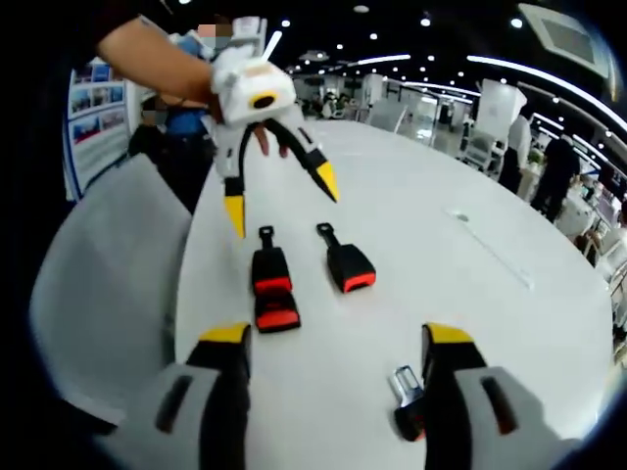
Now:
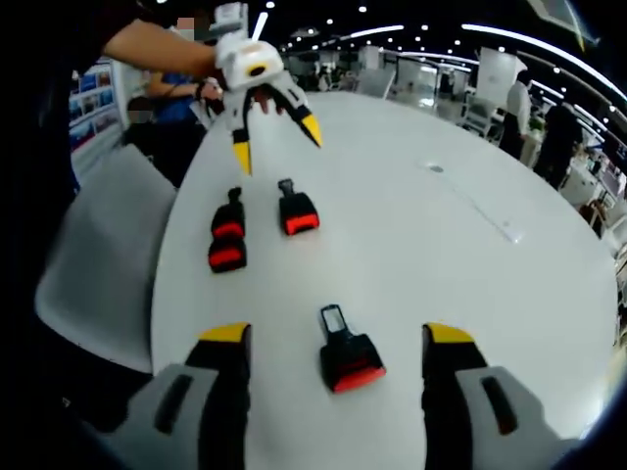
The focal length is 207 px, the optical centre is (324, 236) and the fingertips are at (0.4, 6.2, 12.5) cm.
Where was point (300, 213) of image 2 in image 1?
[358, 272]
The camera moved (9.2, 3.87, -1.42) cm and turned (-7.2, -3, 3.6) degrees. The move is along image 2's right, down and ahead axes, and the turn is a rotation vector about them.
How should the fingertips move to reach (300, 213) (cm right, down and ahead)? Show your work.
Match in image 1: (358, 272)
Lens distortion: small
Corrected for the turn = (358, 272) rotated by (7.2, 3, -3.6) degrees = (370, 243)
Parallax in x = 370 - 300 = 70 px
Pixels from centre = 370 - 324 = 46 px
Depth = (focal length * move right - pixels from centre * move ahead) / parallax = (207 * 9.2 - 46 * (-1.42)) / 70 = (1904.4 - (-65.32)) / 70 = 1969.72 / 70 = 28.1 cm
Right of the camera = (x - centre x) * depth / focal length = (300 - 324) * 28.1 / 207 = -3.3 cm
Down from the camera = (y - centre y) * depth / focal length = (213 - 236) * 28.1 / 207 = -3.1 cm
From the fingertips = (right, down, depth) - fingertips = (-3.3, -3.1, 28.1) - (0.4, 6.2, 12.5) = (-3.7, -9.3, 15.6) cm
If I closed now, would that point be between the fingertips? no
